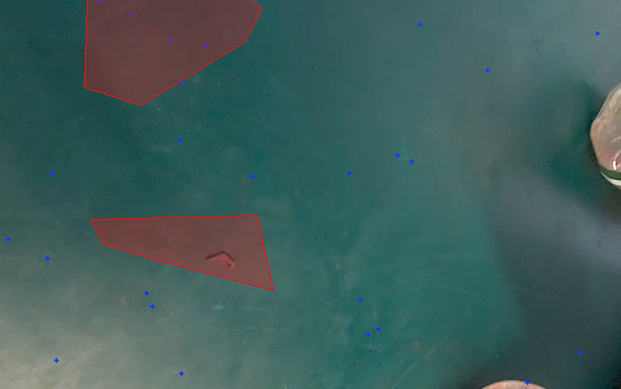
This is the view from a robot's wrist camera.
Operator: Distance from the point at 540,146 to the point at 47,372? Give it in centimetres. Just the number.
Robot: 22
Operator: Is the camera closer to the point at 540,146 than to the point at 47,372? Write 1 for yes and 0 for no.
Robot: 0
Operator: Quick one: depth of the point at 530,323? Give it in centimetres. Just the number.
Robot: 26
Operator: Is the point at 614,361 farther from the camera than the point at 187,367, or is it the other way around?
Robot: point at 614,361
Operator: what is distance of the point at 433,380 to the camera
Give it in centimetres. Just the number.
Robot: 23
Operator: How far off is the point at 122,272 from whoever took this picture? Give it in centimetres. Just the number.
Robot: 17
